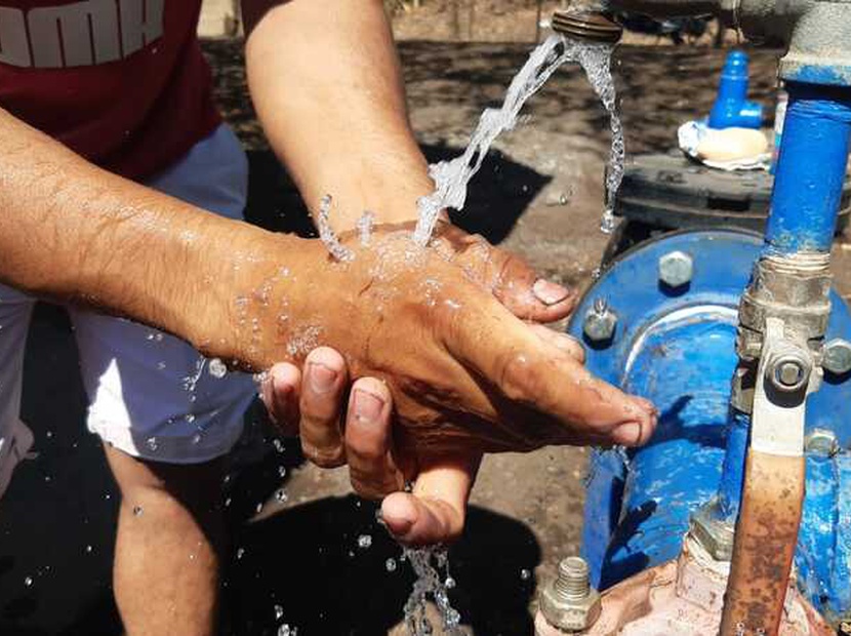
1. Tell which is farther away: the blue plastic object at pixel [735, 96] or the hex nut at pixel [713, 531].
the blue plastic object
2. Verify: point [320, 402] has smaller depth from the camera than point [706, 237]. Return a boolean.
true
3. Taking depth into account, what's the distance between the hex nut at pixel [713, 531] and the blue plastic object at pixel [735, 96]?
26 in
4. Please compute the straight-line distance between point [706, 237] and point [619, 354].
4 in
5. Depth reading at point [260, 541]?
47 in
